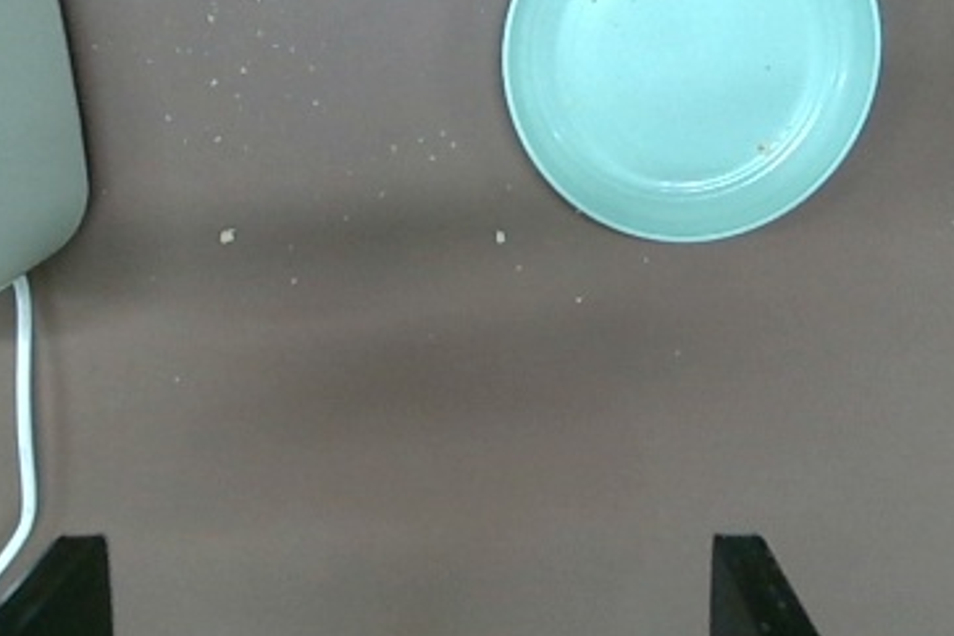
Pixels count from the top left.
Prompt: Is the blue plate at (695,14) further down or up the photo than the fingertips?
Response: up

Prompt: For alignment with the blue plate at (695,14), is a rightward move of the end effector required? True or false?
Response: true

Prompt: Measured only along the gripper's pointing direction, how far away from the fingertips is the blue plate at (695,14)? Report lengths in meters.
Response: 0.388 meters

